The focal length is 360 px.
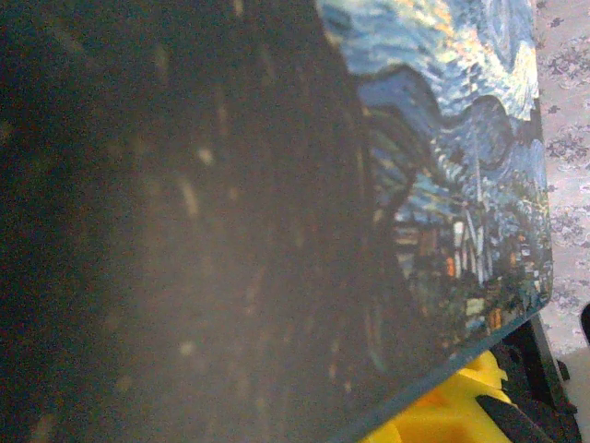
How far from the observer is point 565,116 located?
1.577 feet

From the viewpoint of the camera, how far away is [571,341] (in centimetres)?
53.9

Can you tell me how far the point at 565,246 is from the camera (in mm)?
513

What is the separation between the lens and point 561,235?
513 mm

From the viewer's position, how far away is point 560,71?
0.474 m

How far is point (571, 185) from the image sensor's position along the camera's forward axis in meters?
0.493
